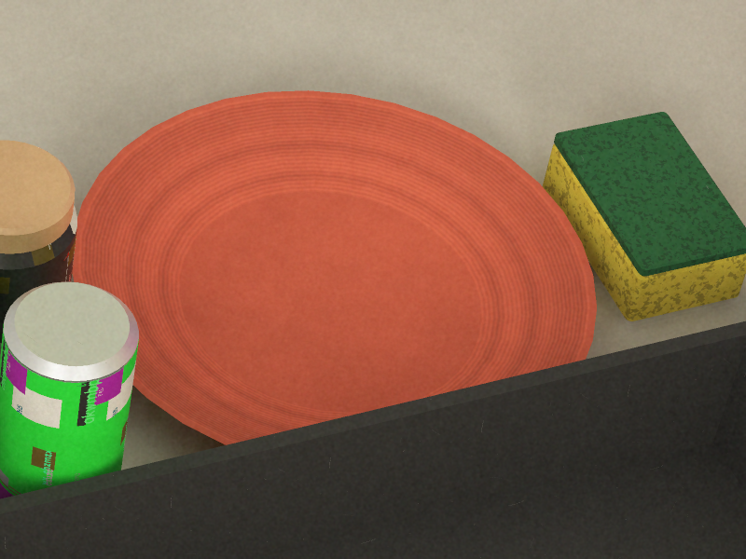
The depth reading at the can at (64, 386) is one hundred twenty-one centimetres.
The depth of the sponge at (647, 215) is one hundred forty-five centimetres.
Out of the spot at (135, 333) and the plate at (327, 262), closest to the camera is the spot at (135, 333).
